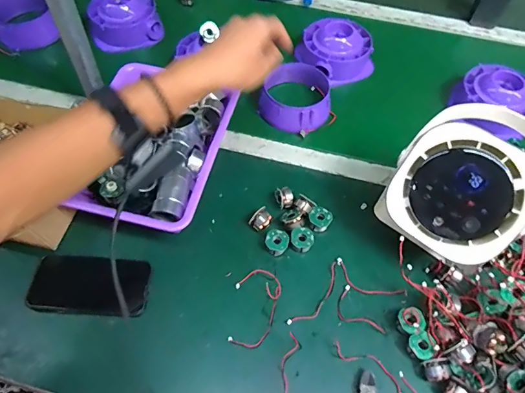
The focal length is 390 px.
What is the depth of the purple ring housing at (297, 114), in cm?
68.0
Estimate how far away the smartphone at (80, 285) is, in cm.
49.5
